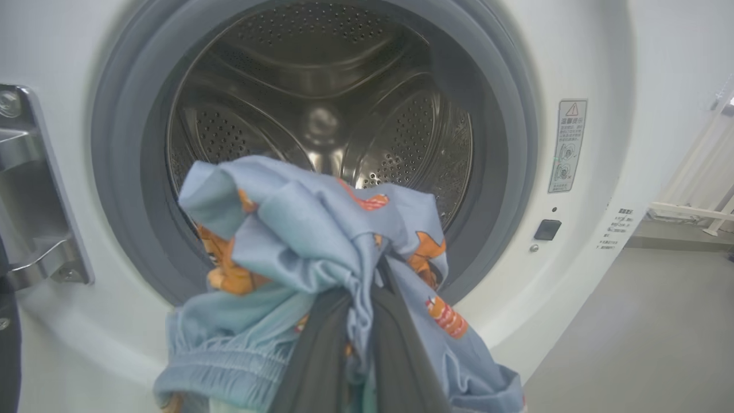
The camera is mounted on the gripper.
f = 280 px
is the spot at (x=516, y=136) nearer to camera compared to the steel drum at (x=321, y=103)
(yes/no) yes
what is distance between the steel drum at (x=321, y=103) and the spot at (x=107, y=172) It comes to 35.1 cm.
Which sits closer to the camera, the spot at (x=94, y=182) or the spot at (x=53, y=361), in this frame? That would be the spot at (x=94, y=182).
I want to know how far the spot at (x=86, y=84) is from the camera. Roughly 14.6 cm from the viewpoint.
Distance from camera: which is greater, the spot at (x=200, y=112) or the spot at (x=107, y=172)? That's the spot at (x=200, y=112).
